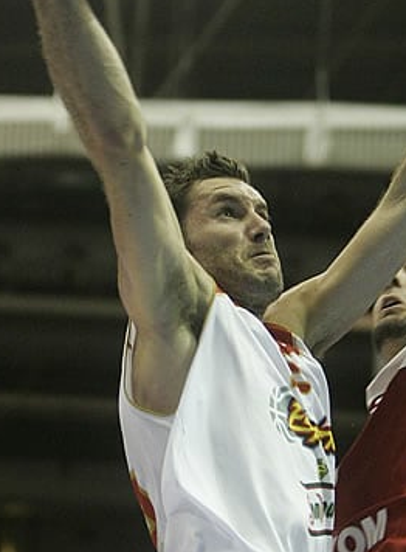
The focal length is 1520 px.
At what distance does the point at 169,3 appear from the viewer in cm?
1594

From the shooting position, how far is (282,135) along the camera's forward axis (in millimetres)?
11683

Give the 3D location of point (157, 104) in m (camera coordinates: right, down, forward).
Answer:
(-0.36, -1.34, 11.90)

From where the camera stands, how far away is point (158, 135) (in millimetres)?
11696

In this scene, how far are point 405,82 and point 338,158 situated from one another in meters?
5.58

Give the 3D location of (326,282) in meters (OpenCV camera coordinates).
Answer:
(0.35, 0.02, 4.29)

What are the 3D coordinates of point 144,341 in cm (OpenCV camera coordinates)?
(-13, 15, 351)

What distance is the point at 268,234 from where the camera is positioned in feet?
13.1

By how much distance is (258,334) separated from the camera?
3.68 metres

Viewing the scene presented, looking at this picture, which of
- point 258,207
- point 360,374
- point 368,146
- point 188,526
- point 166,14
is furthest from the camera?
point 360,374

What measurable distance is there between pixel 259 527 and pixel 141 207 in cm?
76

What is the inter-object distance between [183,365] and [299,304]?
34.7 inches

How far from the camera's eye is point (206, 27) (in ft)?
49.6

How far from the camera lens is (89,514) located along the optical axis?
22.9 metres

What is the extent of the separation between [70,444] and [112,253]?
14.3ft

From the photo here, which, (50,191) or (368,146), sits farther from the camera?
(50,191)

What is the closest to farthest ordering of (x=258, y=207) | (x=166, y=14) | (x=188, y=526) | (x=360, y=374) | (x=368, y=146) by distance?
(x=188, y=526) < (x=258, y=207) < (x=368, y=146) < (x=166, y=14) < (x=360, y=374)

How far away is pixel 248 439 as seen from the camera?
11.2 ft

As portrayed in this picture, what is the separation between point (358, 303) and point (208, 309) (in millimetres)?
793

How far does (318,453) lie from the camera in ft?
11.8

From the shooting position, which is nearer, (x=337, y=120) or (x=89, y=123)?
(x=89, y=123)

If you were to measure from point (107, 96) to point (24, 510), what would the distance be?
20105 millimetres

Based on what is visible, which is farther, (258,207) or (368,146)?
(368,146)
